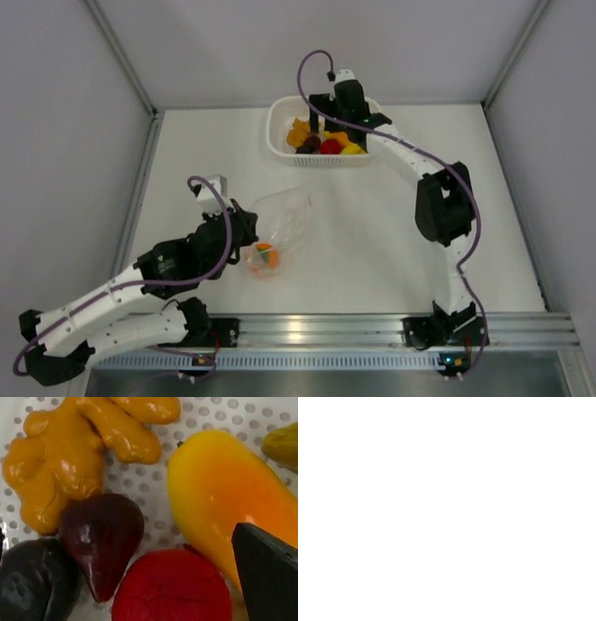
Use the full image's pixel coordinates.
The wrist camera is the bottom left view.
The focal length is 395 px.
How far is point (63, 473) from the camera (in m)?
0.255
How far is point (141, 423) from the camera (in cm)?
26.2
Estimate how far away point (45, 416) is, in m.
0.271
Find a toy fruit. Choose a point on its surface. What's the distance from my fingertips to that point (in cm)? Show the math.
Where the fingertips would meet: at (116, 533), depth ~ 14.9 cm
Toy fruit: at (171, 608), depth ~ 20.3 cm
Ahead = object depth - fingertip depth = 20.3 - 14.9 = 5.4 cm
Right of the fingertips ~ 2.7 cm
Down from the fingertips ~ 4.6 cm
Total distance = sqrt(ahead**2 + right**2 + down**2) = sqrt(5.4**2 + 2.7**2 + 4.6**2) = 7.6 cm
